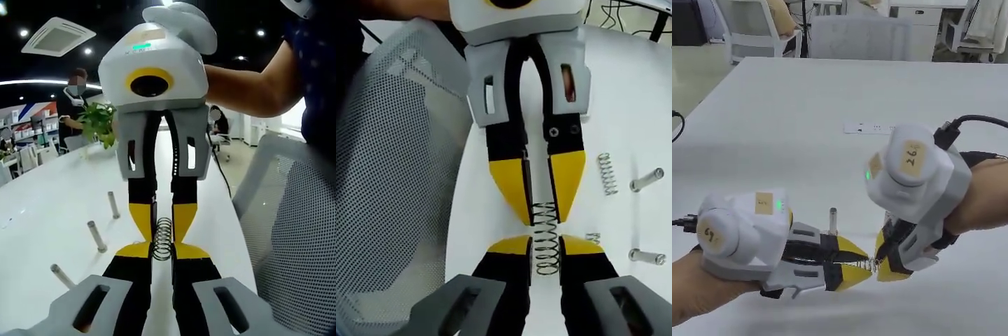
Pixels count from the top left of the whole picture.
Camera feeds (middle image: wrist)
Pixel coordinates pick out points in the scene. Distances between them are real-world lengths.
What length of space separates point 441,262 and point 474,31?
10.67 inches

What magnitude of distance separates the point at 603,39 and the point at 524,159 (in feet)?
1.348

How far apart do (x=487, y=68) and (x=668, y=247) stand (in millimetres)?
278

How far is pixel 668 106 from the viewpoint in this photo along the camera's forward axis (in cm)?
19.7

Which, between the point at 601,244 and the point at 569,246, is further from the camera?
the point at 601,244

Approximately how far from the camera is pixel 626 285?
0.043 m

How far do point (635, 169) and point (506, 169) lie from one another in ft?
0.597

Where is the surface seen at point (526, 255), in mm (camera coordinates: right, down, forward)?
(10, 46, 84)

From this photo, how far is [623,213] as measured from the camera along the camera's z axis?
0.549 ft

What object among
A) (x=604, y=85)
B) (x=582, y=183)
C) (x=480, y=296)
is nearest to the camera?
(x=480, y=296)

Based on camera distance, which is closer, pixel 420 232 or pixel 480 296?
pixel 480 296

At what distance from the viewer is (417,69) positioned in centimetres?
20.1

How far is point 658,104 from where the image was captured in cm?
20.3

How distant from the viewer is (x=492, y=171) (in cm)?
10.9

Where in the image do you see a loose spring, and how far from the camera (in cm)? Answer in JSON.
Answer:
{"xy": [605, 171], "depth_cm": 18.5}

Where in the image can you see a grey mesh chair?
(391, 155)

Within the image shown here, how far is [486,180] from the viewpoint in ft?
0.718

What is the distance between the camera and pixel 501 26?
3.10 inches

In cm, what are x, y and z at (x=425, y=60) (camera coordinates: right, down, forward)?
(-12.4, -15.4, 20.8)
